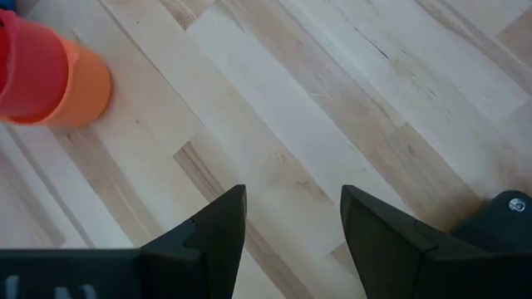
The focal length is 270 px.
Forward distance along the gripper's pointing direction, fingertips to the red cup seen at (34, 66), in metres? Answer in JSON.
=> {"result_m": 0.105}
Forward distance along the gripper's pointing direction, fingertips to the orange cup seen at (84, 102), in metres? Answer in JSON.
=> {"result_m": 0.143}
Tell me how to nudge the arm so it's aiming right at the red cup seen at (34, 66). Answer in metres. Answer in JSON. Use signs: + is right and down.
=> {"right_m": -0.179, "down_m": -0.046}
Gripper needs to go left or right to reach the orange cup seen at (84, 102)? Answer in JSON.
=> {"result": "left"}
Determine, in the wrist camera frame, whether the TCP must shift up or down to point straight at the orange cup seen at (84, 102). Answer in JSON.
=> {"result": "up"}
